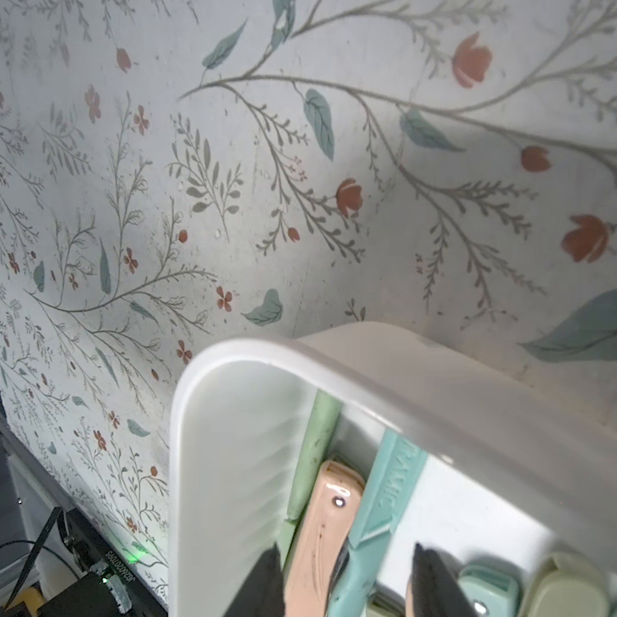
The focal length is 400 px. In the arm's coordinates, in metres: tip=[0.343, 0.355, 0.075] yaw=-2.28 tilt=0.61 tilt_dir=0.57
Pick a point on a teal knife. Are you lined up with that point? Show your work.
Teal knife: at (399, 462)
Where the gripper would land, going straight down: (454, 446)
Error right in the picture ≈ -0.017 m
Error up in the picture ≈ -0.007 m
Picture right, in the arm's axes = (cos(yaw), sin(yaw)) = (cos(-2.28), sin(-2.28)) = (-0.651, -0.759)
Picture up, in the arm's axes = (-sin(yaw), cos(yaw)) = (0.759, -0.651)
Move = error right · picture right + error up · picture up = -0.017 · (-0.651, -0.759) + (-0.007) · (0.759, -0.651) = (0.006, 0.017) m
Target = tip + move = (0.343, 0.355) + (0.006, 0.017) = (0.349, 0.372) m
Distance to move = √(0.006² + 0.017²) = 0.018 m
Lined up (within 0.02 m)? 0.018 < 0.02, so yes
